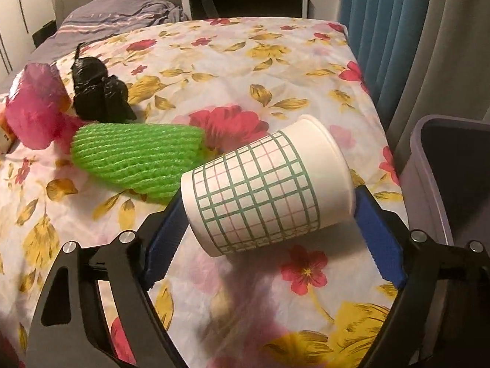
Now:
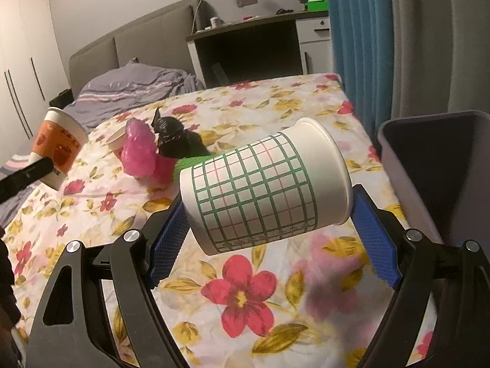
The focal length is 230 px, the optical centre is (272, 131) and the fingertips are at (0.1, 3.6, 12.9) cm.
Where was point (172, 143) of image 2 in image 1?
[84, 97]
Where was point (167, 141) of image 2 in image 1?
[79, 93]
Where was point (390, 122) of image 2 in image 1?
[428, 120]
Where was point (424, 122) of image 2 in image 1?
[470, 130]
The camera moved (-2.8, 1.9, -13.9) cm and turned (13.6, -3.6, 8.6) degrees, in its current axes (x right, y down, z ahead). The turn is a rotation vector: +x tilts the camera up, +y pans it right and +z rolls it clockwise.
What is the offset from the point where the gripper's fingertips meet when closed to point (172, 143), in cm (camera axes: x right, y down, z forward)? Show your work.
Same point in image 1: (84, 97)
Lens distortion: too large to triangulate
Depth ≈ 32.1 cm
Right of the camera ≈ -14.9 cm
Down from the camera ≈ 1.7 cm
From the fingertips = (right, down, depth) - fingertips = (-14.9, 1.7, 32.1) - (0.1, 3.6, 12.9) = (-15.0, -1.9, 19.2) cm
Between the fingers? no
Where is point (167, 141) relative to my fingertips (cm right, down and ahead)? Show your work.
Same point in image 1: (79, 93)
Lens distortion: too large to triangulate
Depth ≈ 32.0 cm
Right of the camera ≈ -15.7 cm
Down from the camera ≈ 1.4 cm
From the fingertips = (right, down, depth) - fingertips = (-15.7, 1.4, 32.0) - (0.1, 3.6, 12.9) = (-15.8, -2.2, 19.1) cm
Between the fingers? no
